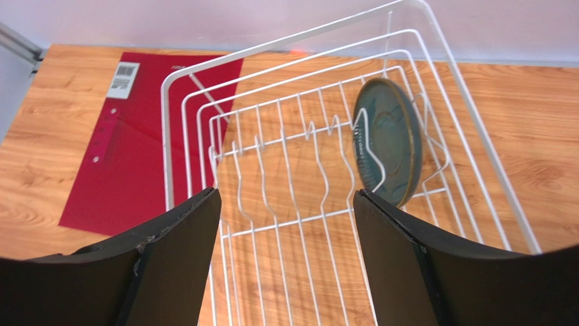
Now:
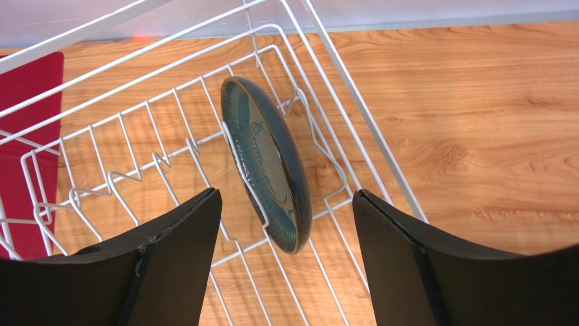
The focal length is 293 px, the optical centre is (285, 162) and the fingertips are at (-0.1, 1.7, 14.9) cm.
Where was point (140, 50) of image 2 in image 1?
[299, 59]
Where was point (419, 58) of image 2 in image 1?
[525, 90]
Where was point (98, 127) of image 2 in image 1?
[260, 107]
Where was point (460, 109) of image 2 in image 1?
[560, 136]
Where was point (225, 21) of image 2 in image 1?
[362, 46]
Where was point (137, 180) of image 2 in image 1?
[279, 148]
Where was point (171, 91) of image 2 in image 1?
[316, 89]
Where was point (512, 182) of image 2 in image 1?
out of view
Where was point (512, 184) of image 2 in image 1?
out of view
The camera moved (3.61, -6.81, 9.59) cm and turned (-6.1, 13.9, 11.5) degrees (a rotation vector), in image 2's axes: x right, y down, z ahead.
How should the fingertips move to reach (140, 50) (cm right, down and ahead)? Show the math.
Same point in image 1: (299, 59)
Lens distortion: small
Without the rotation = (299, 59) rotated by (6.1, -13.9, -11.5) degrees = (201, 26)
Parallax in x = 201 - 140 = 61 px
Pixels from centre = 201 - 285 = -84 px
Depth = (focal length * move right - pixels from centre * move ahead) / parallax = (293 * 3.61 - (-84) * 9.59) / 61 = (1057.73 - (-805.56)) / 61 = 1863.29 / 61 = 30.5 cm
Right of the camera: about -15.3 cm
Down from the camera: about -11.8 cm
From the fingertips = (right, down, depth) - fingertips = (-15.3, -11.8, 30.5) - (-0.1, 1.7, 14.9) = (-15.2, -13.5, 15.6) cm
Would the fingertips close on that exact spot? no
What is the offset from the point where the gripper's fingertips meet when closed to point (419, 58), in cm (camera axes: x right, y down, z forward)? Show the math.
Same point in image 1: (525, 90)
Lens distortion: small
Without the rotation = (525, 90) rotated by (6.1, -13.9, -11.5) degrees = (412, 33)
Parallax in y = 33 - 58 = -25 px
Pixels from centre = 33 - 162 = -129 px
Depth = (focal length * move down - pixels from centre * move ahead) / parallax = (293 * (-6.81) - (-129) * 9.59) / (-25) = (-1995.33 - (-1237.11)) / (-25) = -758.22 / (-25) = 30.3 cm
Right of the camera = (x - centre x) * depth / focal length = (419 - 285) * 30.3 / 293 = 13.9 cm
Down from the camera = (y - centre y) * depth / focal length = (58 - 162) * 30.3 / 293 = -10.8 cm
From the fingertips = (right, down, depth) - fingertips = (13.9, -10.8, 30.3) - (-0.1, 1.7, 14.9) = (14.0, -12.5, 15.4) cm
Would the fingertips close on that exact spot? no
